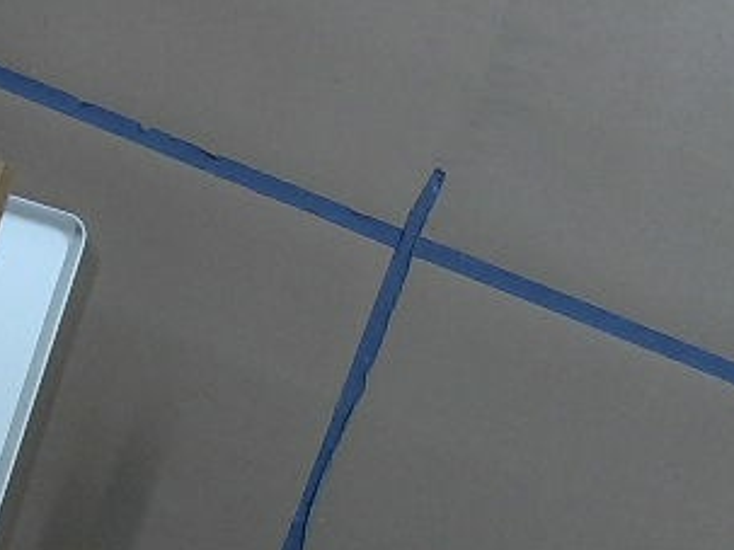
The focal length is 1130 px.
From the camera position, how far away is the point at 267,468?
0.51 m

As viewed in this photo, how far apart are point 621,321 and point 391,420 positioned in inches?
4.69

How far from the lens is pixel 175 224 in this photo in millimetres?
514

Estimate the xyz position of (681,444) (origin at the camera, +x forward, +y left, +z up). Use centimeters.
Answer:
(54.7, -14.5, -7.9)

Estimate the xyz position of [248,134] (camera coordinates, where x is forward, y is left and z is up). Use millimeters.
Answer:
(526, 55, 66)

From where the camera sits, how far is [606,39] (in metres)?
0.56

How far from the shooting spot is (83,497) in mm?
492

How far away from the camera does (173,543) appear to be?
49.7 cm

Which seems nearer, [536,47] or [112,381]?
[112,381]

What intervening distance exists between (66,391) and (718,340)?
305mm

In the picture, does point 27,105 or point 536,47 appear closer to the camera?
point 27,105

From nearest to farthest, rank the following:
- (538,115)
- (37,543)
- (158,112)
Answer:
(37,543) → (158,112) → (538,115)

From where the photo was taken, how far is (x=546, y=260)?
54.5 cm

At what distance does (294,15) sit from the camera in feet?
1.76

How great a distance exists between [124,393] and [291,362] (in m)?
0.08

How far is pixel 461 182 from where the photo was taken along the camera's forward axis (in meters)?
0.54

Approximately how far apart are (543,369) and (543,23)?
16.7 cm

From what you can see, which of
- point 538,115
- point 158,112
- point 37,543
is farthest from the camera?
point 538,115

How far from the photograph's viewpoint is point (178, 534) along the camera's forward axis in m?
0.50

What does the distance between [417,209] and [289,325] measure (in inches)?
3.23

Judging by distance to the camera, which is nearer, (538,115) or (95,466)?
(95,466)

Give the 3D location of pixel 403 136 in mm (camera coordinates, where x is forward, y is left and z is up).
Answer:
(539, -17, 65)

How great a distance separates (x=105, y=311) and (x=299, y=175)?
4.34 inches
